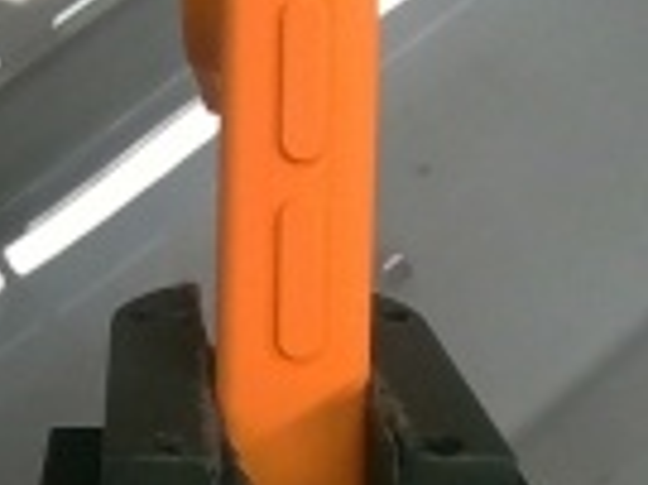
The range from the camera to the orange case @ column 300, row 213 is 0.08 m.
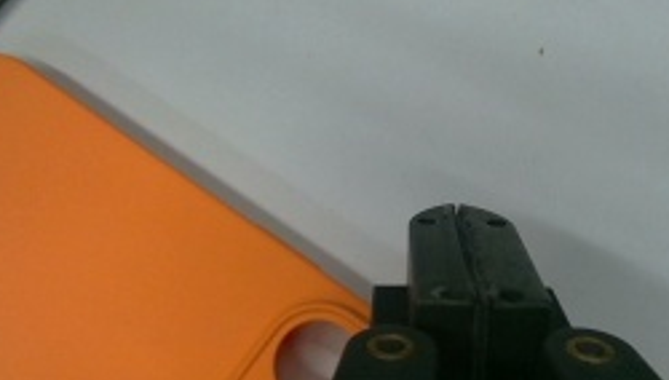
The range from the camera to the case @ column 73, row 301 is 0.14 m.
